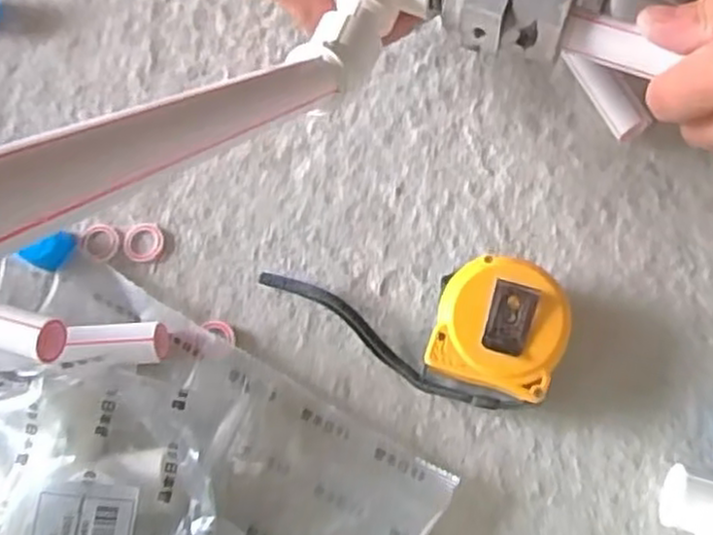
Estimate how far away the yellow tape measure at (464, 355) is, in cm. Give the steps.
Endpoints: (272, 287), (539, 266)
Actual size ≈ 13.1 cm
Size in the image = sqrt((539 - 272)^2 + (287 - 266)^2) = 268 px
Focal length ≈ 750 px
Depth = focal length * actual size / size in the image = 750 * 13.1 / 268 = 36.7 cm
